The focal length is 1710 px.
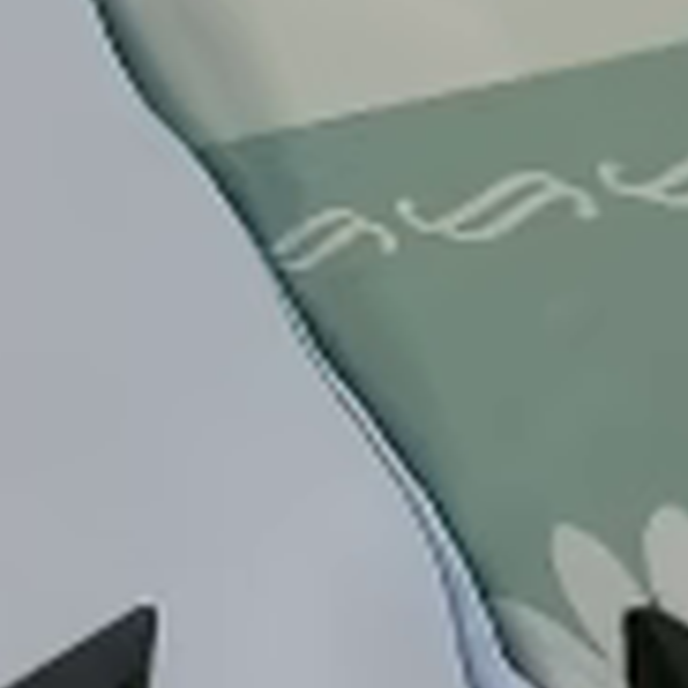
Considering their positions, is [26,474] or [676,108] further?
[26,474]

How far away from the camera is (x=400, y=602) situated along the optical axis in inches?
12.06

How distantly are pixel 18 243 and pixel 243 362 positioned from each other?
0.161 ft

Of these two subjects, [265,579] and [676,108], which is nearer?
[676,108]

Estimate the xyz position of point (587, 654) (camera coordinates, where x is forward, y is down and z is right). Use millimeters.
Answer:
(290, 53, 41)

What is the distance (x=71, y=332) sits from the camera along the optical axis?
317mm

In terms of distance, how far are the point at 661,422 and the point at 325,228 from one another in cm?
6.2

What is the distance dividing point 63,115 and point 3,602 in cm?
11.9

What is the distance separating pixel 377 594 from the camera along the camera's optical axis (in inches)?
12.15

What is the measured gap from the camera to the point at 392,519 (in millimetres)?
299

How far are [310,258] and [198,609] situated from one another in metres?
0.088

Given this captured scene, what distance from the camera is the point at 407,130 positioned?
261 mm

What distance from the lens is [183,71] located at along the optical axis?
0.906 feet

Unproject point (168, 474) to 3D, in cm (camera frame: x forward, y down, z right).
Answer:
(32.1, 2.4, -3.3)

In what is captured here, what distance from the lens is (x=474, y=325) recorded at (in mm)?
271

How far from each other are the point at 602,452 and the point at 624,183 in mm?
46

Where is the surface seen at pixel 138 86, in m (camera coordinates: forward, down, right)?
(0.282, -0.042, -0.034)

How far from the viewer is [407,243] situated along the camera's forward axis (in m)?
0.270

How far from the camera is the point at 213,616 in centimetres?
33.3

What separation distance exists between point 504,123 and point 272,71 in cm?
4.0
